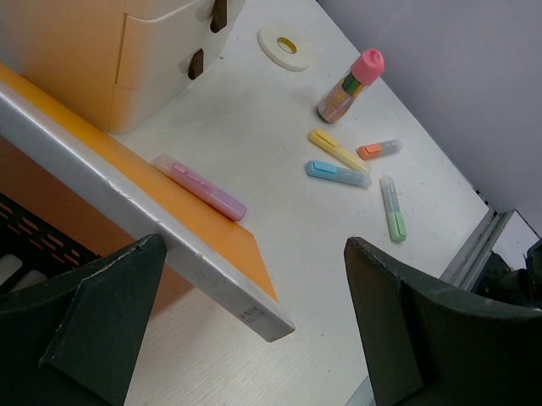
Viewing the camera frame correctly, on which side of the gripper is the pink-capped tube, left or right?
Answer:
right
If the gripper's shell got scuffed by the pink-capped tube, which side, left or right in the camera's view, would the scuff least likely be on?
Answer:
left
